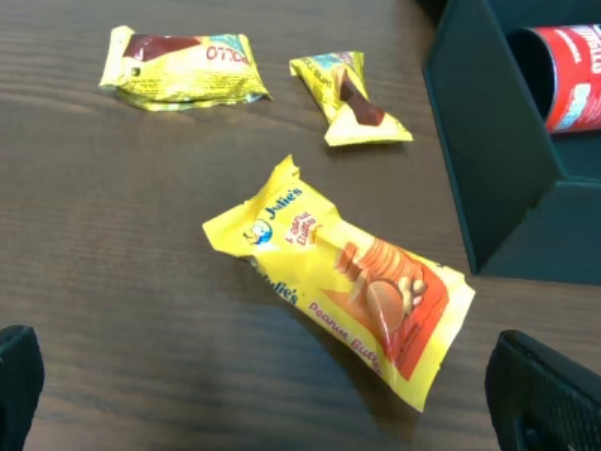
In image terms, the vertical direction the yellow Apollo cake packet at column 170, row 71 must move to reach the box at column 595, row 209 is down.
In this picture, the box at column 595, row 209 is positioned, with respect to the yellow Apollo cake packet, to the right.
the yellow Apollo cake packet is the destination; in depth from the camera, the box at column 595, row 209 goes farther
